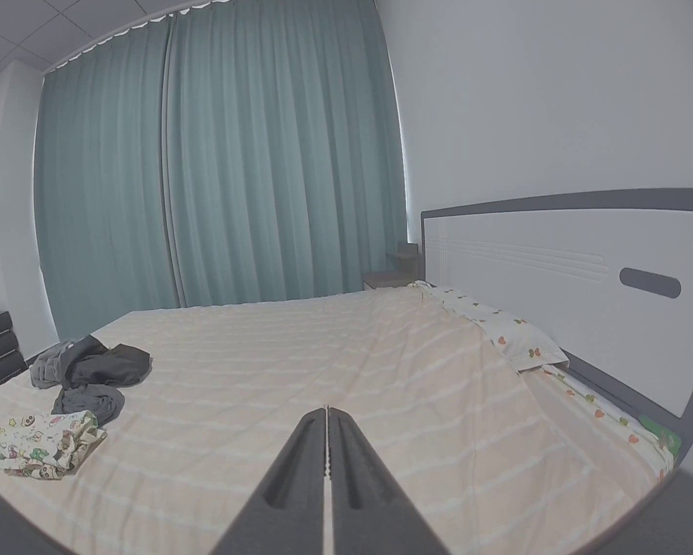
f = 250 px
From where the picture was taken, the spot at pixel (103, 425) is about 0.4 meters away.
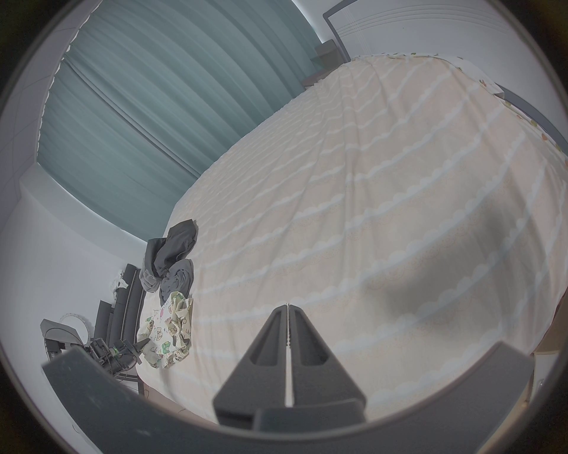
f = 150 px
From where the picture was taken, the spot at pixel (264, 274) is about 0.3 meters away.
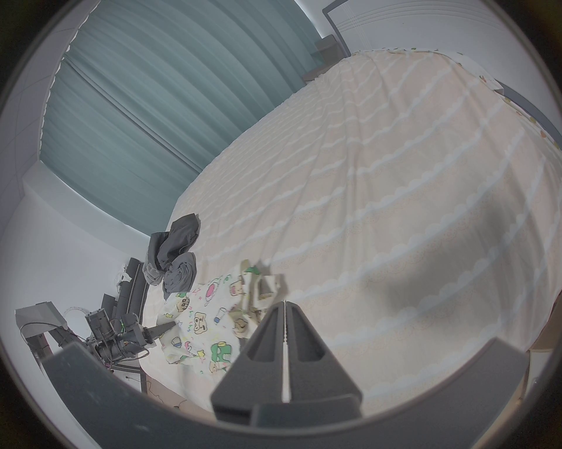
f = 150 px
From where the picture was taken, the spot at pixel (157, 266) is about 0.5 meters away.
